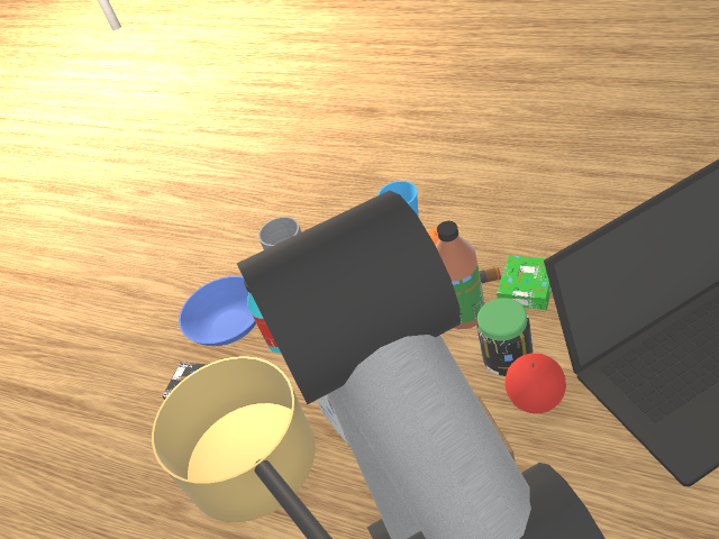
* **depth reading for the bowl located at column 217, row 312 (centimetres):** 136.4
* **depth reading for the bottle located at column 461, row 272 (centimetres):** 112.8
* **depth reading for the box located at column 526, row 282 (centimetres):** 121.7
